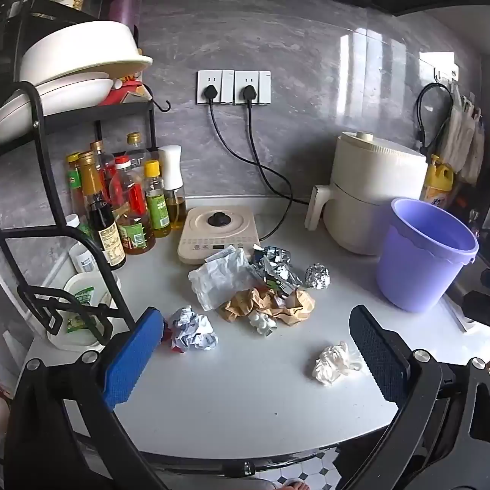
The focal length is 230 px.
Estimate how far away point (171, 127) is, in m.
0.505
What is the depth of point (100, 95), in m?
0.205
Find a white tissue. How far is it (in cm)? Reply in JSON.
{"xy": [334, 363], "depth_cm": 28.3}
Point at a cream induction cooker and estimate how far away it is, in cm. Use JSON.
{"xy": [209, 228], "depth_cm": 53.3}
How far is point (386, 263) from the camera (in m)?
0.384
